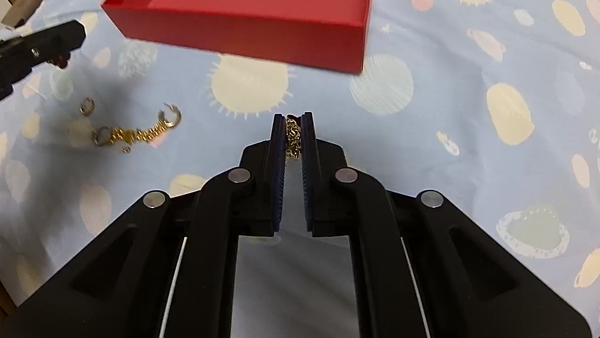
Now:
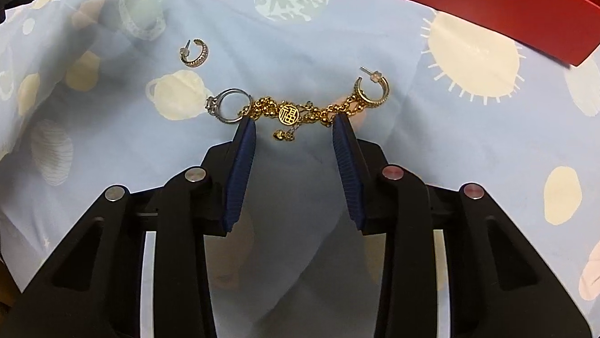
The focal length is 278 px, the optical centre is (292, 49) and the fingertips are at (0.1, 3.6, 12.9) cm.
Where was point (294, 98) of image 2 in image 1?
[130, 127]
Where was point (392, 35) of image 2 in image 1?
[189, 79]
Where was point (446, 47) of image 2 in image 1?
[226, 81]
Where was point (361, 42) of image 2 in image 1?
[168, 87]
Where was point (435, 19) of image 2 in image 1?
[221, 62]
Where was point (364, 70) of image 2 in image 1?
[166, 105]
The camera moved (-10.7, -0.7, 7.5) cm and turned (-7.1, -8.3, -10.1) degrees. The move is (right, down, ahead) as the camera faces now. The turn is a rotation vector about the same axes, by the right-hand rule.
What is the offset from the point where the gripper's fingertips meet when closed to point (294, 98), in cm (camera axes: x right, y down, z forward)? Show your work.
In image 1: (130, 127)
Lens distortion: too large to triangulate
Depth by eye ≈ 13.6 cm
Right of the camera = (x - centre x) × depth / focal length = (294 - 292) × 13.6 / 278 = 0.1 cm
Down from the camera = (y - centre y) × depth / focal length = (98 - 49) × 13.6 / 278 = 2.4 cm
From the fingertips = (right, down, depth) - fingertips = (0.1, 2.4, 13.6) - (0.1, 3.6, 12.9) = (0.0, -1.2, 0.7) cm
Is that point where the fingertips would close? maybe
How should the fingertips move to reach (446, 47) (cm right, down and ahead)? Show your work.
In image 1: (226, 81)
Lens distortion: too large to triangulate
Depth by eye ≈ 13.6 cm
Right of the camera ≈ 8.4 cm
Down from the camera ≈ -0.1 cm
From the fingertips = (right, down, depth) - fingertips = (8.4, -0.1, 13.6) - (0.1, 3.6, 12.9) = (8.3, -3.7, 0.7) cm
Is that point where the fingertips would close? no
